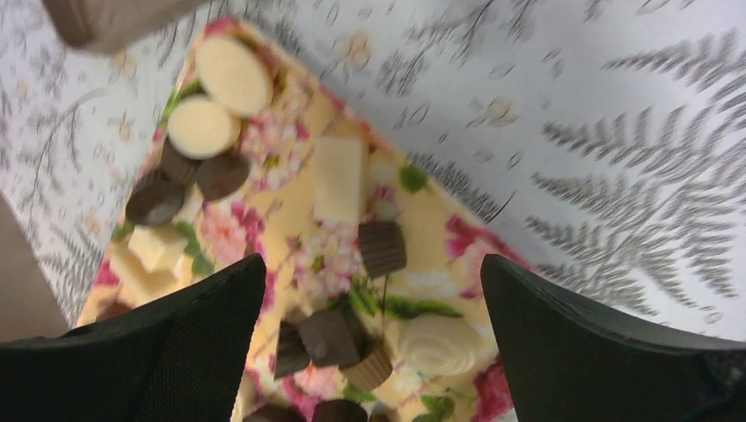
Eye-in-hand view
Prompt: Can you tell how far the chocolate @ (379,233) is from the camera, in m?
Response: 0.163 meters

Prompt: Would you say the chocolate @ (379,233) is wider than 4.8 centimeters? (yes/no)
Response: no

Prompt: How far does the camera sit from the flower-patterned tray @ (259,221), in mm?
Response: 198 millimeters

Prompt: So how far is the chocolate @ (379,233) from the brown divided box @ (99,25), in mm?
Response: 195 millimeters

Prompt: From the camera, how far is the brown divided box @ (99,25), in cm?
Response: 20.7 centimeters

